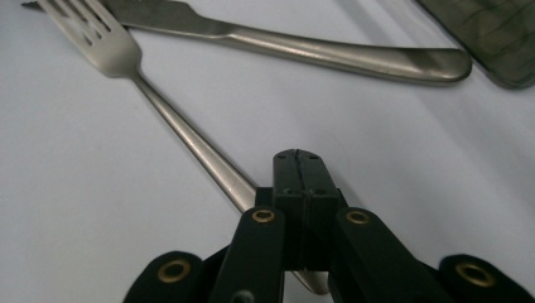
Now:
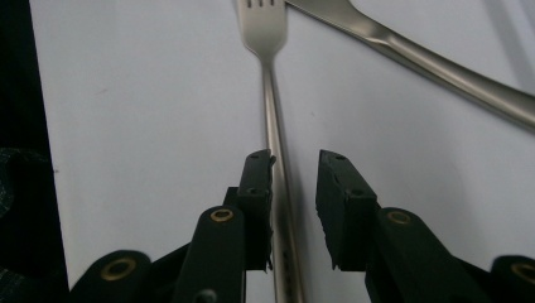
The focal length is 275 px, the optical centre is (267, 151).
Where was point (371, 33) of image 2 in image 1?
[224, 27]
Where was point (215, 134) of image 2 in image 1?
[91, 169]
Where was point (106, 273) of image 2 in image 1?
on the gripper
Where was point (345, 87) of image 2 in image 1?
[213, 84]
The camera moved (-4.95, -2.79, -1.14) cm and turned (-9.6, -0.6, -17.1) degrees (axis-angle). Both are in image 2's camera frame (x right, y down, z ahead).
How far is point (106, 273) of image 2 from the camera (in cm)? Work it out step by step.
Match in image 1: it moves with the camera, so can't triangulate
Depth by eye ≈ 5.5 cm
